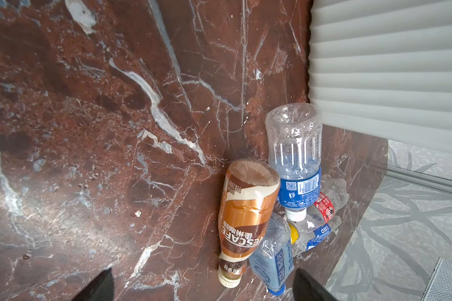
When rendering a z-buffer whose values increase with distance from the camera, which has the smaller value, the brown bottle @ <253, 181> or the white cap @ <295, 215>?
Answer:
the brown bottle
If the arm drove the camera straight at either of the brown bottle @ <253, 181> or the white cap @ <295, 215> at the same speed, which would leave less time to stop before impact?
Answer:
the brown bottle
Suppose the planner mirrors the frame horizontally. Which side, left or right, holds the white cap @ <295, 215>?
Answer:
left
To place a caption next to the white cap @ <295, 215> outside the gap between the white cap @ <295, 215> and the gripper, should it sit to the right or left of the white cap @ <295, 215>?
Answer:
right
